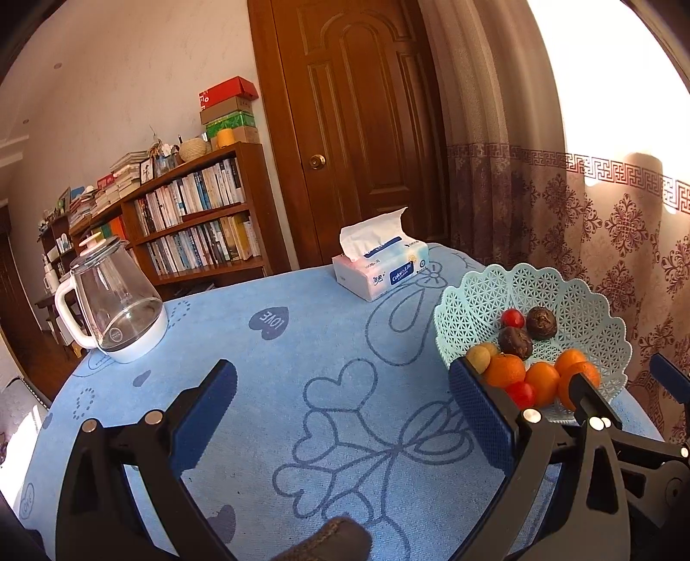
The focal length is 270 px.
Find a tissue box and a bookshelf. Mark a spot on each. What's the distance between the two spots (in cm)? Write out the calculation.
Tissue box: at (380, 271), depth ≈ 35.8 cm
Bookshelf: at (194, 220), depth ≈ 107.2 cm
Difference across the image ≈ 79.2 cm
Depth difference = 107.2 - 35.8 = 71.4 cm
Total distance = √(difference across the image² + depth difference²) = √(79.2² + 71.4²) = 106.6 cm
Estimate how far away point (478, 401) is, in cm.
8.0
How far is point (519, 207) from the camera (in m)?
0.71
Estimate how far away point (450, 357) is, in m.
0.21
